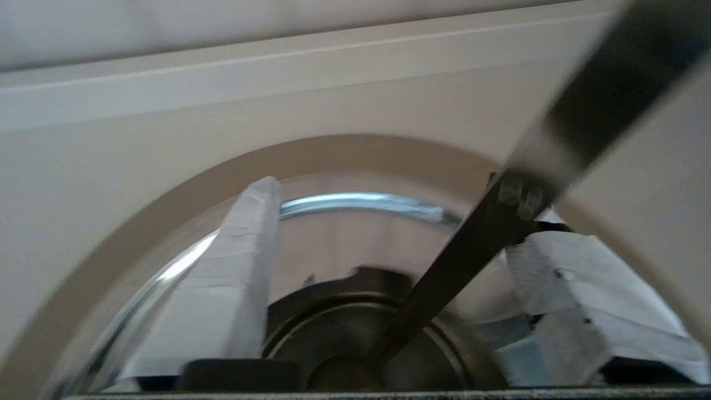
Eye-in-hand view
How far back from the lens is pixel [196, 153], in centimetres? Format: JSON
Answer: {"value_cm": 20.9}
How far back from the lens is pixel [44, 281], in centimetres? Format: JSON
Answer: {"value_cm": 17.5}
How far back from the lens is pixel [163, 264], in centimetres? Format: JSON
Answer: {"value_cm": 16.5}
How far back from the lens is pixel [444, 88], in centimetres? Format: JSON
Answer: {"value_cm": 22.8}
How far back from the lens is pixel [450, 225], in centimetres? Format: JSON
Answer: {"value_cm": 17.7}
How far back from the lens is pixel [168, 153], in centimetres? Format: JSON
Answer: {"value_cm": 21.0}
